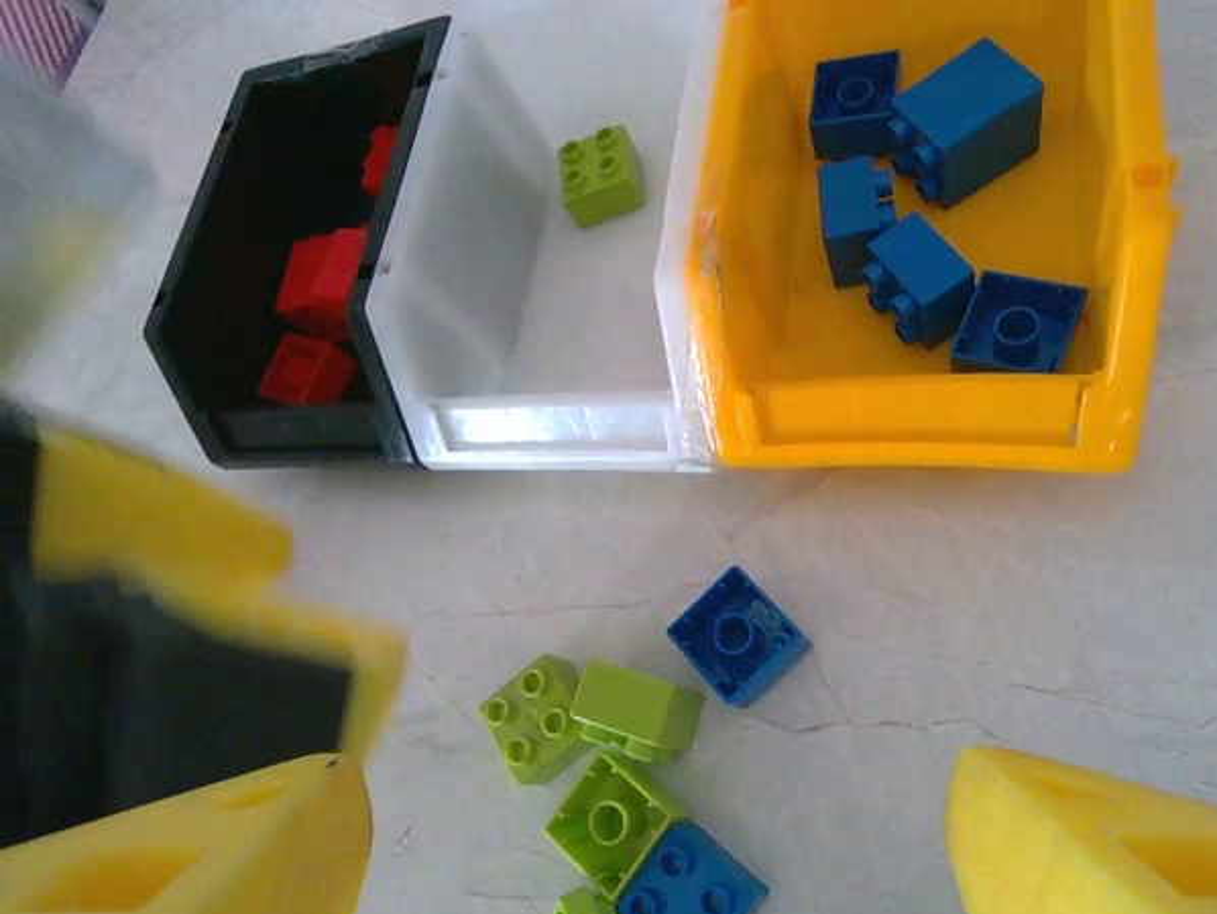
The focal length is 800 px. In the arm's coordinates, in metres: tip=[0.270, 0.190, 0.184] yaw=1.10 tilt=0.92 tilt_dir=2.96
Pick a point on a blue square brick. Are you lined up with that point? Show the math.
Blue square brick: at (1020, 324)
Where the gripper would land if it went straight down: (858, 818)
Offset right in the image ~ 0.071 m
Offset up in the image ~ 0.141 m
Image right, in the arm's axes = (cos(yaw), sin(yaw)) = (cos(1.10), sin(1.10)) = (0.454, 0.891)
Image up, in the arm's axes = (-sin(yaw), cos(yaw)) = (-0.891, 0.454)
Move = offset right * image right + offset up * image up = 0.071 * (0.454, 0.891) + 0.141 * (-0.891, 0.454) = (-0.093, 0.127) m
New position = tip + move = (0.270, 0.190) + (-0.093, 0.127) = (0.177, 0.317) m
Length of the move = sqrt((-0.093)**2 + 0.127**2) = 0.157 m
Lined up (within 0.02 m)? 0.157 >= 0.02, so no
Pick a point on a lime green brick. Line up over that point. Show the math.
Lime green brick: at (603, 188)
Where the gripper would land if it went straight down: (858, 818)
Offset right in the image ~ -0.074 m
Offset up in the image ~ 0.249 m
Image right, in the arm's axes = (cos(yaw), sin(yaw)) = (cos(1.10), sin(1.10)) = (0.454, 0.891)
Image up, in the arm's axes = (-sin(yaw), cos(yaw)) = (-0.891, 0.454)
Move = offset right * image right + offset up * image up = -0.074 * (0.454, 0.891) + 0.249 * (-0.891, 0.454) = (-0.255, 0.047) m
New position = tip + move = (0.270, 0.190) + (-0.255, 0.047) = (0.015, 0.237) m
Length of the move = sqrt((-0.255)**2 + 0.047**2) = 0.259 m
Lined up before moving (within 0.02 m)? 0.259 >= 0.02, so no
